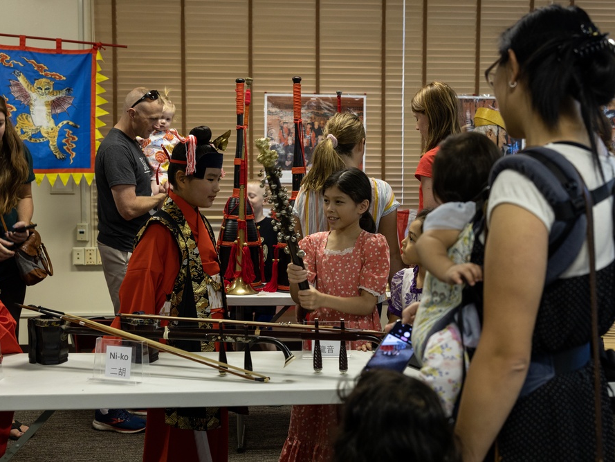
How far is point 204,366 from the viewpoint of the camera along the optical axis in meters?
2.01

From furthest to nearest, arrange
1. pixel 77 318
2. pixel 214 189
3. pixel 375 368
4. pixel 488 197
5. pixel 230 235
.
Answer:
1. pixel 230 235
2. pixel 214 189
3. pixel 77 318
4. pixel 375 368
5. pixel 488 197

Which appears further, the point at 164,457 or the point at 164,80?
the point at 164,80

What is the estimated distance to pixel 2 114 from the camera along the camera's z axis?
10.1 feet

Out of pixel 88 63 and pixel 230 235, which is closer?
pixel 230 235

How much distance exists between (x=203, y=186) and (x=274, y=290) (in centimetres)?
119

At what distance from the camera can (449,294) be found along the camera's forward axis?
120 centimetres

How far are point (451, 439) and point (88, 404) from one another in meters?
1.03

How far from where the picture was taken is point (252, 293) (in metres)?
3.28

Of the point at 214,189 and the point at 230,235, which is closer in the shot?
the point at 214,189

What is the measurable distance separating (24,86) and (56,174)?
1.95ft

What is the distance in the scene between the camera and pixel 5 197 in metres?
3.12

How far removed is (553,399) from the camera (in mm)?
1072

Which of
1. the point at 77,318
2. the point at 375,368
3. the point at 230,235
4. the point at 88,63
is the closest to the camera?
the point at 375,368

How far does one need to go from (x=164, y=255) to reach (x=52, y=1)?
335 cm

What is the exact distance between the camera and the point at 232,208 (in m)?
3.33

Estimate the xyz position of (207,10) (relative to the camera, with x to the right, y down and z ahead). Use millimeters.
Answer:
(-726, -1591, 4886)

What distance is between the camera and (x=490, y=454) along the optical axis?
113 centimetres

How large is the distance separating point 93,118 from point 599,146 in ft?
12.9

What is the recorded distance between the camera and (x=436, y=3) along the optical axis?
5.07 m

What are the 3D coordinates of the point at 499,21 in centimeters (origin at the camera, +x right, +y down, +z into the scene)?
(145, -158, 514)

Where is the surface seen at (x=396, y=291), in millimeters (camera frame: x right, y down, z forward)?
(349, 236, 2655)

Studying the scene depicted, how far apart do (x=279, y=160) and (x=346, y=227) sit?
251cm
